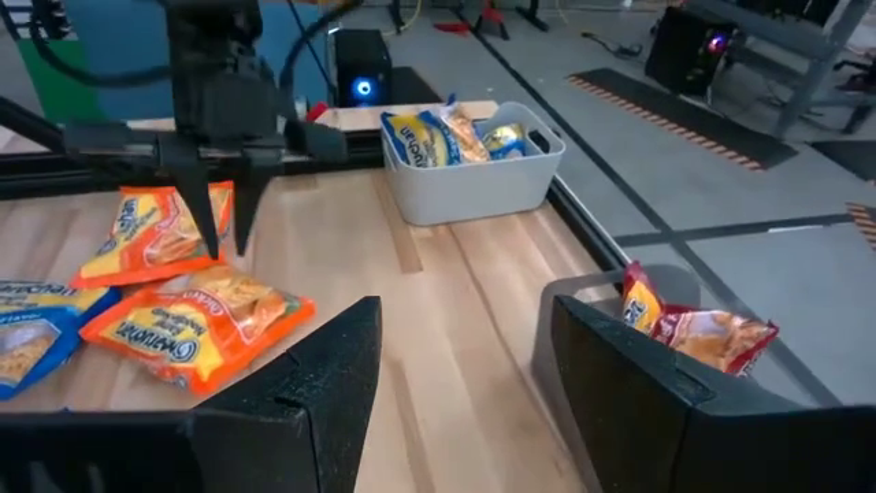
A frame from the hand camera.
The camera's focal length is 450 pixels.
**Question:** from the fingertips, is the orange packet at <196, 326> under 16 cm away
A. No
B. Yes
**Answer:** A

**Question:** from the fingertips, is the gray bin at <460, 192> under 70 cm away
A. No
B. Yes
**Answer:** B

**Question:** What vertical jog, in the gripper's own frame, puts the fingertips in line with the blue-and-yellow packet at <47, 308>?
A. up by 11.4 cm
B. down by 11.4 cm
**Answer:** B

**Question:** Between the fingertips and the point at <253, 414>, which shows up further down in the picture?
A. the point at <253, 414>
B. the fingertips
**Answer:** A

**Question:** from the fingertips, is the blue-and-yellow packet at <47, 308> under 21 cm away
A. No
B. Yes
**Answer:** A

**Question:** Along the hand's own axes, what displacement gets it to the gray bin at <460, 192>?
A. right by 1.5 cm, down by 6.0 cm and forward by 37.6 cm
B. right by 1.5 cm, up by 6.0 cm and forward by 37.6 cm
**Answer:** A

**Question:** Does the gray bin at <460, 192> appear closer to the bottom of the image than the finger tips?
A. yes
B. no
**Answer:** B

